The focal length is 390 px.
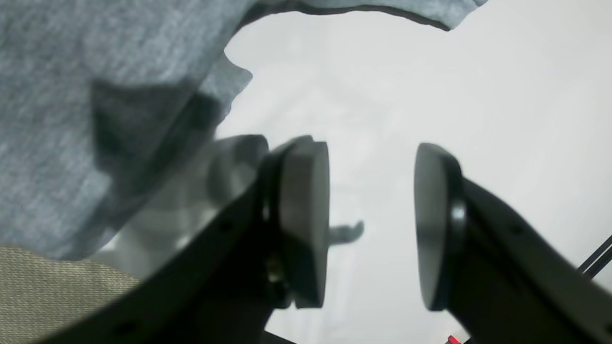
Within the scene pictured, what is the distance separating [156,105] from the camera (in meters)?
0.129

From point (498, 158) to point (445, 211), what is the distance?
21.1 cm

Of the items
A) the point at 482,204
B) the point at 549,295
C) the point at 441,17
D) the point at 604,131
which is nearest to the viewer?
the point at 549,295

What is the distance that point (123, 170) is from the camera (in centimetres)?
14.2

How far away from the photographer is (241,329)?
83 millimetres

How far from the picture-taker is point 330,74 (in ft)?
0.647

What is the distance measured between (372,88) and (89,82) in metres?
0.130

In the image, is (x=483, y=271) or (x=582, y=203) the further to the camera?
(x=582, y=203)

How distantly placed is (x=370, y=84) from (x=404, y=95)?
0.077 ft

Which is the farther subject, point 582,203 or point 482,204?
point 582,203

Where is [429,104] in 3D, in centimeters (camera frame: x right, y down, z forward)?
(7.3, -4.0, 22.6)

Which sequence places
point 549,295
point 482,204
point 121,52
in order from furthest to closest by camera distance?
point 121,52
point 482,204
point 549,295

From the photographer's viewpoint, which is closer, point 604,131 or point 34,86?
point 34,86

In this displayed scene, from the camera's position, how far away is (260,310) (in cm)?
9.3

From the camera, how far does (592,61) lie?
27.3 cm

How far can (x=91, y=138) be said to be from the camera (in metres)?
0.133

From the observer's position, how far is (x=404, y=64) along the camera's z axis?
0.694 ft

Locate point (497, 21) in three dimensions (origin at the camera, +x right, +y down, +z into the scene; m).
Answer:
(0.115, -0.091, 0.226)

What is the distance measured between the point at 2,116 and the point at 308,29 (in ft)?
0.384

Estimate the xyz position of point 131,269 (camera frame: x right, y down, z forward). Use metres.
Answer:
(-0.080, 0.046, 0.195)

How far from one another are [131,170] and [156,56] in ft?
0.141

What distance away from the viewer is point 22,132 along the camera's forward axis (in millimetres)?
131

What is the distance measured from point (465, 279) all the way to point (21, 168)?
136mm
